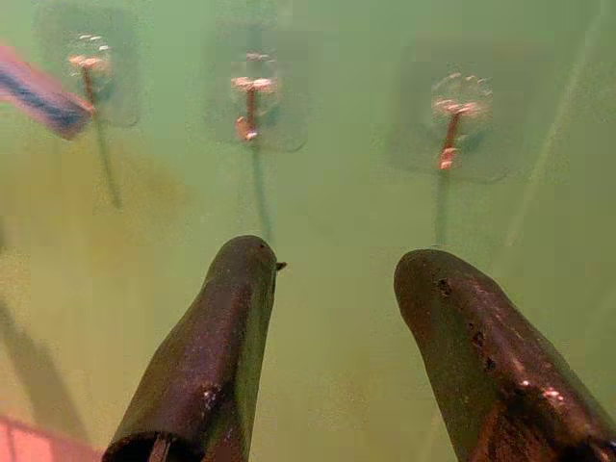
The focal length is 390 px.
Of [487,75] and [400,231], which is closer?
[487,75]

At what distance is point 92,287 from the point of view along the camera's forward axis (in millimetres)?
251

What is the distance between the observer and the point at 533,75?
0.477 feet

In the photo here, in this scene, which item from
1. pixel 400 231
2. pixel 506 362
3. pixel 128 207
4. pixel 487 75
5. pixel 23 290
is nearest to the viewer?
pixel 506 362

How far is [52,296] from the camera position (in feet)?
0.870

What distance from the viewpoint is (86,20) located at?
7.34 inches

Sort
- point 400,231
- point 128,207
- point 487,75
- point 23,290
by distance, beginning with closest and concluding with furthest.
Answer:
point 487,75 < point 400,231 < point 128,207 < point 23,290

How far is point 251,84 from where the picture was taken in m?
0.177

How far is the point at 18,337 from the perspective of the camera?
29.2 cm

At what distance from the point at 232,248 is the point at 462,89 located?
118 millimetres

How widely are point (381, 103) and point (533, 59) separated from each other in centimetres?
5.8

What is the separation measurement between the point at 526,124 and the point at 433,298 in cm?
10.9

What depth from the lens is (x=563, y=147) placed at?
5.96 inches

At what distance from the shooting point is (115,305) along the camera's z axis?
0.252 meters

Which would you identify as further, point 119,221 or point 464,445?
point 119,221

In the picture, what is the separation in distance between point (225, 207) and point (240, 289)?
0.448ft

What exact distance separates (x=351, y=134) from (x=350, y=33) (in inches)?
1.60

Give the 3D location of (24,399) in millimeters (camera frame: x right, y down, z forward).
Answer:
(-235, 144, 322)

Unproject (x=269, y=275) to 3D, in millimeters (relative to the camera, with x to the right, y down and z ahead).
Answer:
(-9, 11, 90)

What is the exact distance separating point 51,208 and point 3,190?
3.5cm

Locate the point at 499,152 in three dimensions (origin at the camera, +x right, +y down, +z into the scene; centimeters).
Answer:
(7.9, -3.0, 15.9)

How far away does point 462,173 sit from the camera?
0.166 meters

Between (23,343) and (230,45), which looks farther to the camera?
(23,343)
